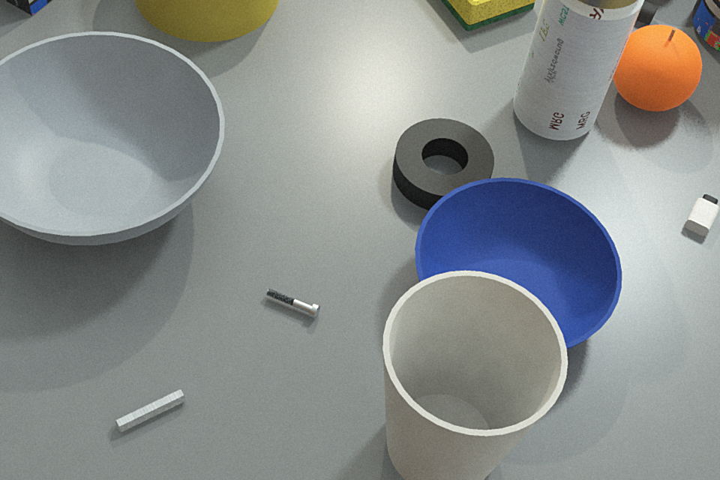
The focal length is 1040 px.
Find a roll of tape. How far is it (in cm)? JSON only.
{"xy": [442, 143], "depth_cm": 71.9}
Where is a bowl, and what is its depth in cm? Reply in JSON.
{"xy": [527, 248], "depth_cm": 68.6}
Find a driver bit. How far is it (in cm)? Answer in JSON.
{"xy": [150, 410], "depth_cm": 59.6}
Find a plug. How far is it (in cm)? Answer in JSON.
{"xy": [703, 214], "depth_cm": 70.6}
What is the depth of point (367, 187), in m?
0.71
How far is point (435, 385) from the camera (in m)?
0.61
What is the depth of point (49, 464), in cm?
58.1
